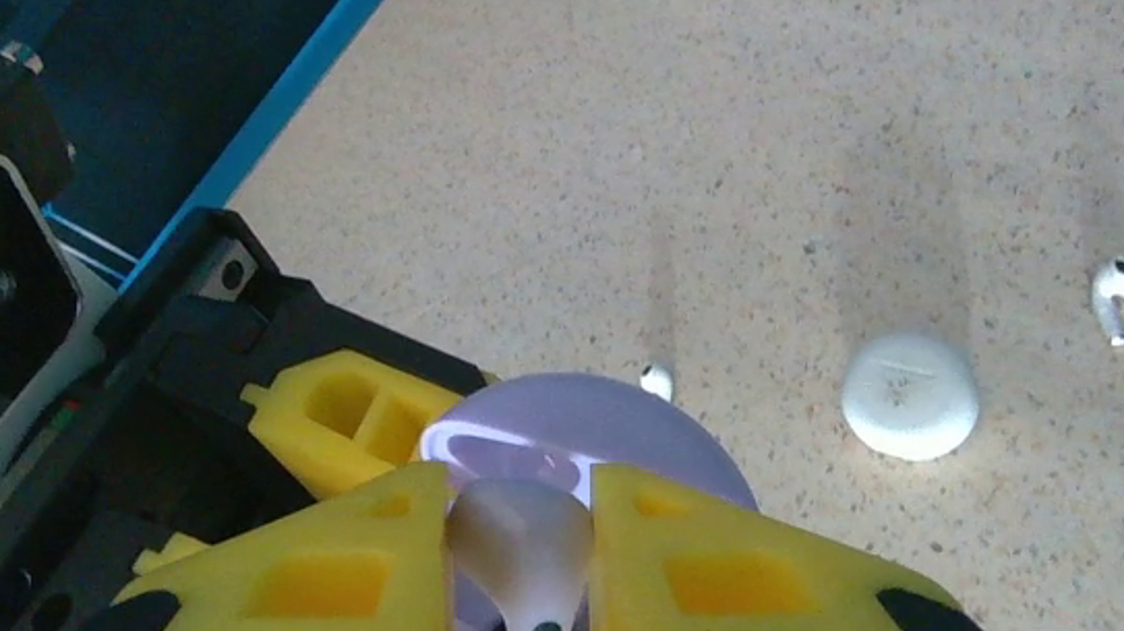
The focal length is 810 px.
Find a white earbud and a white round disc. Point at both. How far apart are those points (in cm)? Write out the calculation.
White earbud: at (1112, 284), depth ≈ 29.8 cm
White round disc: at (909, 387), depth ≈ 30.7 cm
Offset in the image plane ≈ 8.2 cm
Depth offset = 30.7 - 29.8 = 0.9 cm
Distance = sqrt(offset in the image plane^2 + depth offset^2) = sqrt(8.2^2 + 0.9^2) = 8.2 cm
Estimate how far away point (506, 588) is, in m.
0.088
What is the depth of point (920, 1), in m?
0.420
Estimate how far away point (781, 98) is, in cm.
43.4
